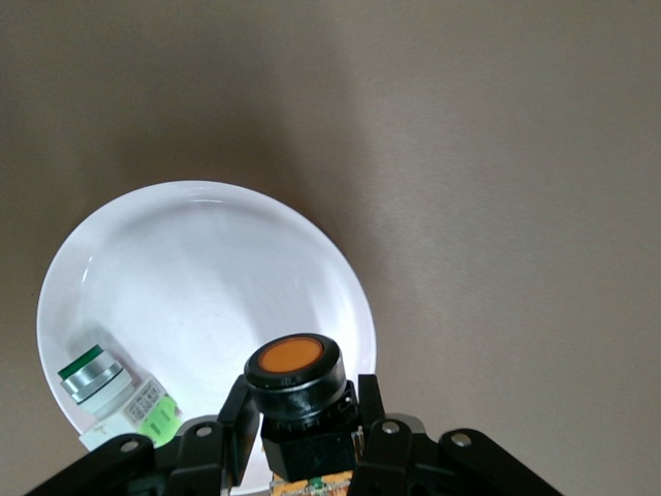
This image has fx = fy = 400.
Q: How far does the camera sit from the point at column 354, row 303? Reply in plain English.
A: Relative to the camera, the point at column 354, row 303 sits at a depth of 8.6 inches.
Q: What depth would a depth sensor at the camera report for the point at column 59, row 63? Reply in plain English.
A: Along the camera's viewing axis, the point at column 59, row 63 is 8.0 inches out.
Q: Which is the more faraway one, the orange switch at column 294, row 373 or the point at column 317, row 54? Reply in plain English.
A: When the orange switch at column 294, row 373 and the point at column 317, row 54 are compared by camera distance, the farther is the point at column 317, row 54.
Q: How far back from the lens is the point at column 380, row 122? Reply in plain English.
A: In this image, the depth of the point at column 380, row 122 is roughly 8.2 inches.
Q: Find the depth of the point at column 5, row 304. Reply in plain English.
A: The point at column 5, row 304 is at a depth of 9.0 inches.
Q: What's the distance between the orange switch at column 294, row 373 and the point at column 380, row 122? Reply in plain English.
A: Measured point to point, the orange switch at column 294, row 373 and the point at column 380, row 122 are 5.4 inches apart.
